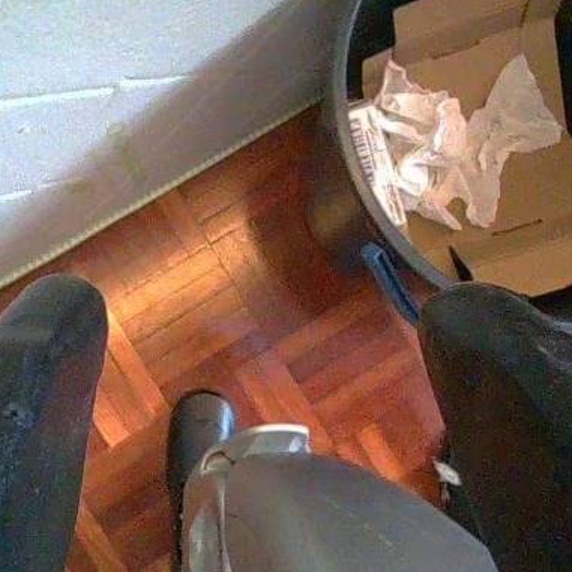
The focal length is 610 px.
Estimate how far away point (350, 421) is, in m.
0.633
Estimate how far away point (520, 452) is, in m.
0.073
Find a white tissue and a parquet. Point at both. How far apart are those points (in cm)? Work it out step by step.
White tissue: at (449, 156), depth ≈ 48.6 cm
Parquet: at (219, 286), depth ≈ 63.6 cm
Offset in the image plane ≈ 21.2 cm
Depth offset = 63.6 - 48.6 = 15.0 cm
Distance = sqrt(offset in the image plane^2 + depth offset^2) = sqrt(21.2^2 + 15.0^2) = 26.0 cm
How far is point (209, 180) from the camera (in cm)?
64.1
